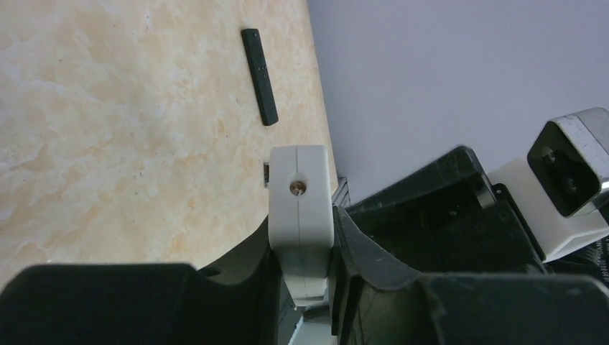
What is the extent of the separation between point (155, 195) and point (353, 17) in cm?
64.4

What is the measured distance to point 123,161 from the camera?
0.285 meters

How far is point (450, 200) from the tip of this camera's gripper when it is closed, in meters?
0.106

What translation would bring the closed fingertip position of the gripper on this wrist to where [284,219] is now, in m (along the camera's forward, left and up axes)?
(-0.050, 0.008, 0.004)

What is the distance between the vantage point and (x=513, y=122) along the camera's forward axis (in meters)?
0.711

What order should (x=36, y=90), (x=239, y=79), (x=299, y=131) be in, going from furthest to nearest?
1. (x=299, y=131)
2. (x=239, y=79)
3. (x=36, y=90)

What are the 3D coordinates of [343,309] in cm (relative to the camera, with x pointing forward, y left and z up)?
(9.8, -1.1, -4.3)

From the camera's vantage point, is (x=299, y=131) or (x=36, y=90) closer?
(x=36, y=90)

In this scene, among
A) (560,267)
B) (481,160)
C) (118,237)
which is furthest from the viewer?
(481,160)

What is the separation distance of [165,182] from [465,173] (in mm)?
284

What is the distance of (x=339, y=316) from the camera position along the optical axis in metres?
0.109

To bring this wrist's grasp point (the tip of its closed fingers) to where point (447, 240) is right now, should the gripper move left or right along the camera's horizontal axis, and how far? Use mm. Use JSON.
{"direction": "right", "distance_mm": 88}

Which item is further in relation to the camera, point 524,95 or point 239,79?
point 524,95

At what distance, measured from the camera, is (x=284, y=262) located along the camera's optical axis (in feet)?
0.355

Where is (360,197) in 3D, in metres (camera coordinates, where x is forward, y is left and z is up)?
(0.943, -0.153, -0.075)

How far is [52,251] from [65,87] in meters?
0.127

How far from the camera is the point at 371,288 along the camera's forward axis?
0.066 m

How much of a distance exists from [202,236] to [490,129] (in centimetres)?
69.0

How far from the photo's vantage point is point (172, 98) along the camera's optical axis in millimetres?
341

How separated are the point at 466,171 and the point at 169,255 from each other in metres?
0.295

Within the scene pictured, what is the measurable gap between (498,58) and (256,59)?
538 millimetres

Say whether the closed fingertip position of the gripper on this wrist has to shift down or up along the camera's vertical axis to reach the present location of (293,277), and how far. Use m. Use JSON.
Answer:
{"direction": "down", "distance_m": 0.021}

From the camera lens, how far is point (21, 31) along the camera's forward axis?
0.218 meters

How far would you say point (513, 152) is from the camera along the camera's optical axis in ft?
2.410

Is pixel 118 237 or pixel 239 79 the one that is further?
pixel 239 79

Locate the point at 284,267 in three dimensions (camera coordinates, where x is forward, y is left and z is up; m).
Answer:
(0.111, 0.009, -0.034)

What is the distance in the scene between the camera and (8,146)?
0.208m
